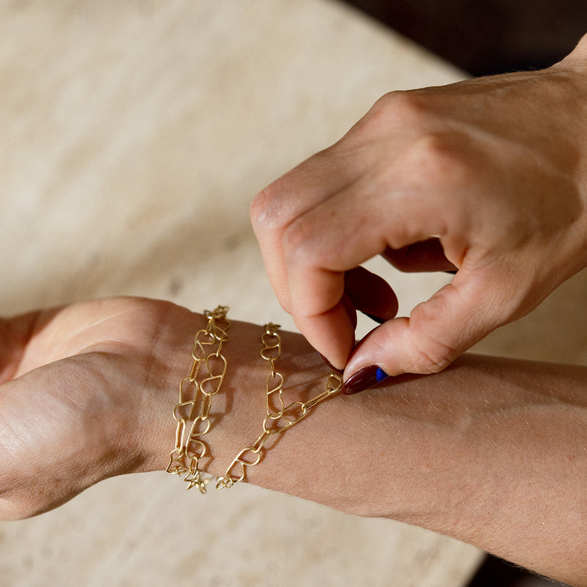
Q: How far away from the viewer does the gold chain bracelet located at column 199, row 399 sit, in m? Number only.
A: 0.295
